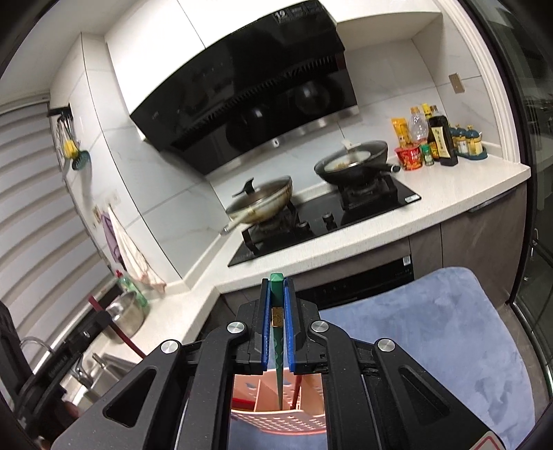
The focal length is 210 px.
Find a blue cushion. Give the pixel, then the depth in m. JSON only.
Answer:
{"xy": [432, 339], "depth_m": 0.270}

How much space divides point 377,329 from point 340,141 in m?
0.912

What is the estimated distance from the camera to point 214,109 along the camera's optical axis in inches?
28.00

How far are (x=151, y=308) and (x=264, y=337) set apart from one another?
967 millimetres

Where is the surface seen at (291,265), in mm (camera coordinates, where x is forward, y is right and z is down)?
(645, 39, 98)

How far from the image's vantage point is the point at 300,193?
3.710ft

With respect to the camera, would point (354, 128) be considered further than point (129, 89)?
Yes

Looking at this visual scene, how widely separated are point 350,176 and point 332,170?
0.068m

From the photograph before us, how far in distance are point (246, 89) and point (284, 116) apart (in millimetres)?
251

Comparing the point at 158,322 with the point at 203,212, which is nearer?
the point at 158,322

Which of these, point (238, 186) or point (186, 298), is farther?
point (238, 186)

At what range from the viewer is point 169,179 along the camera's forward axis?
88.3 centimetres

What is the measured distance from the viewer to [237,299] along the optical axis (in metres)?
0.766

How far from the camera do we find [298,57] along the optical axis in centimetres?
56.5

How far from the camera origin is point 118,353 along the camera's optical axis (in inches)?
21.77

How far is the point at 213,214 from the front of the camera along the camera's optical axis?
1.138 metres

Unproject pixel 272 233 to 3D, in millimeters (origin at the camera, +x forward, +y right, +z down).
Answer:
(895, -22, 3)

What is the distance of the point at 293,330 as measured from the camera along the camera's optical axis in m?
0.078

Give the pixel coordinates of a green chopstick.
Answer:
[277, 346]
